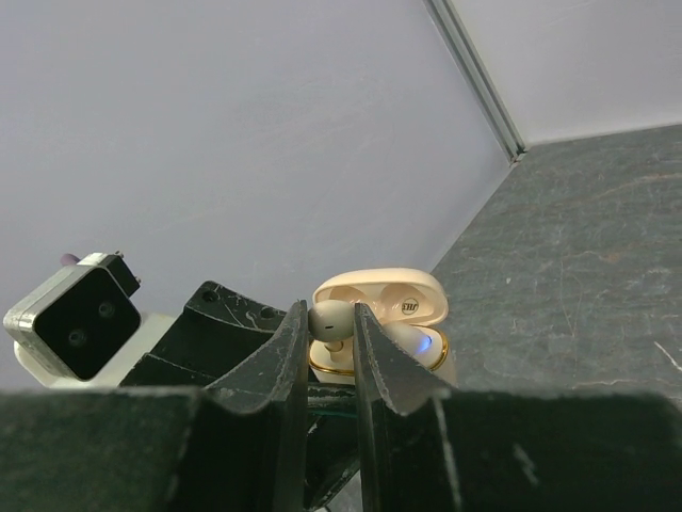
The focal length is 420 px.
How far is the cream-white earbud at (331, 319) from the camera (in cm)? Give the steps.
Physical size ≈ 1.5 cm
Edges: (331, 300), (331, 342)
Apparent size = 342 - 300 = 42 px
Depth = focal length * physical size / apparent size = 420 * 1.5 / 42 = 15.0 cm
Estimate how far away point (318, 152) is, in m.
0.667
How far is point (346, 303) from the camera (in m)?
0.147
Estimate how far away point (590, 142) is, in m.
0.692
